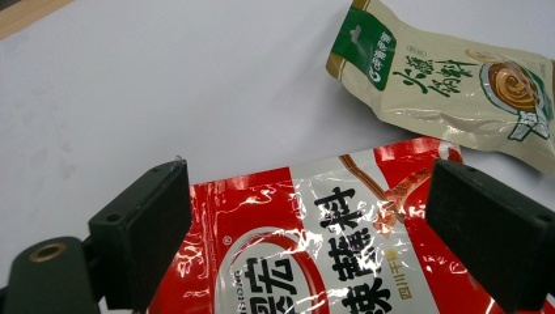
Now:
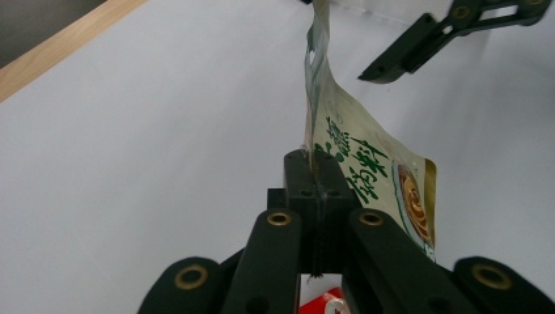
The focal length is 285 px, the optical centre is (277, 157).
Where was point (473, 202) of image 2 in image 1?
out of view
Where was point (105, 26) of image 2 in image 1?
out of view
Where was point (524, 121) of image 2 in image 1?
out of view
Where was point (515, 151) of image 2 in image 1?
out of view
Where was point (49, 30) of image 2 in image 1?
out of view
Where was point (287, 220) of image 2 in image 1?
on the gripper
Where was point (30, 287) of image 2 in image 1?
[178, 95]
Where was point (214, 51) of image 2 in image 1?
out of view
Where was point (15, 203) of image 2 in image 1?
[162, 37]
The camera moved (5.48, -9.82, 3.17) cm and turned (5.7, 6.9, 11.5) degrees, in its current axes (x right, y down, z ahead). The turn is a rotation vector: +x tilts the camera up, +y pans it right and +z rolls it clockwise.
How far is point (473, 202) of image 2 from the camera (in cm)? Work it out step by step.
Same point in image 1: out of view, so can't triangulate
Depth by eye ≈ 21.5 cm
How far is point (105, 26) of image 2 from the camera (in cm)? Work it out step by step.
Same point in image 1: out of view, so can't triangulate
Depth by eye ≈ 38.1 cm
